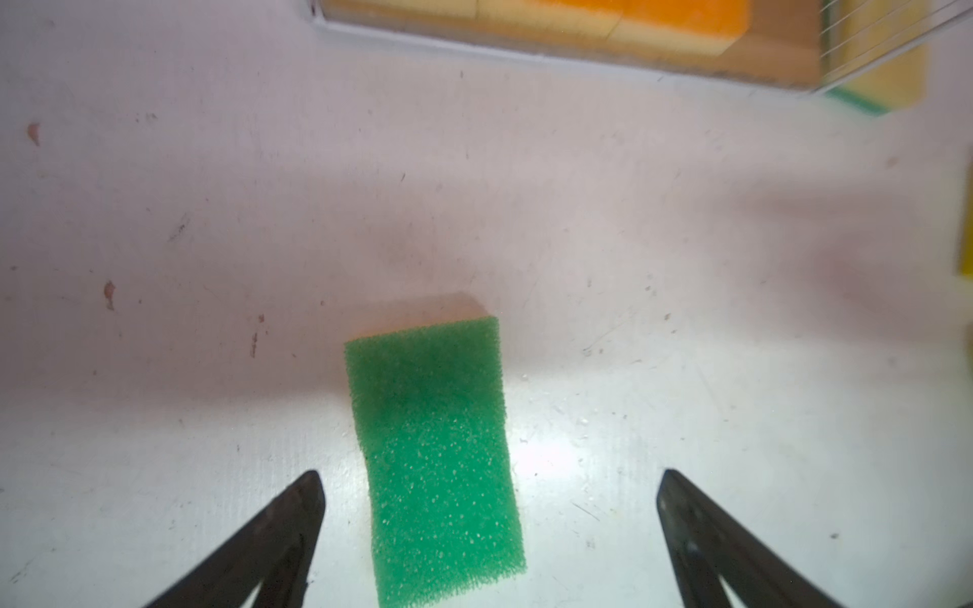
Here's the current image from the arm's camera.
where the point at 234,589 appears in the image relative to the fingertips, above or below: Below
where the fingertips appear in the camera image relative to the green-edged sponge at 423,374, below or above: Below
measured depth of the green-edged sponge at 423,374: 0.153 meters
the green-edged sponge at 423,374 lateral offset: Left: 0.028 meters
